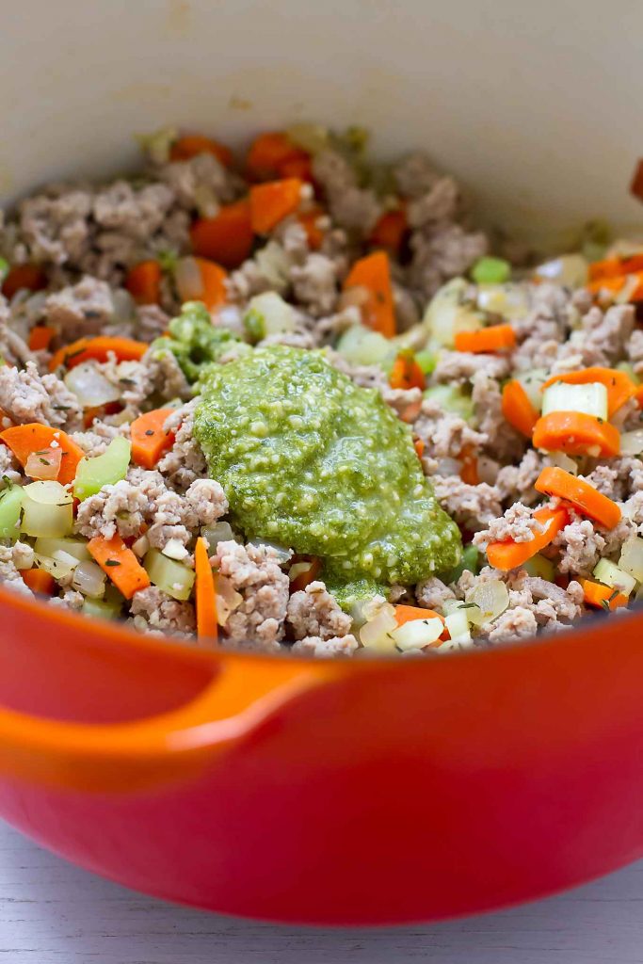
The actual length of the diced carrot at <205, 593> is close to 2.2 centimetres.
